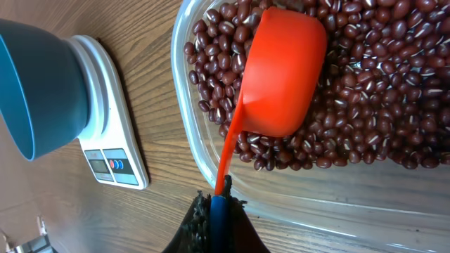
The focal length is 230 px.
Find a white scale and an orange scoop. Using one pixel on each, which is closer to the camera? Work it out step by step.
White scale: pixel (110, 148), depth ≈ 31.5 cm
Orange scoop: pixel (285, 60), depth ≈ 9.3 cm
Compare the depths: 9.3 < 31.5
Closer: orange scoop
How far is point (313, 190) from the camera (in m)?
0.17
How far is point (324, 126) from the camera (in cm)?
12.1
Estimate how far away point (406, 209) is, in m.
0.14
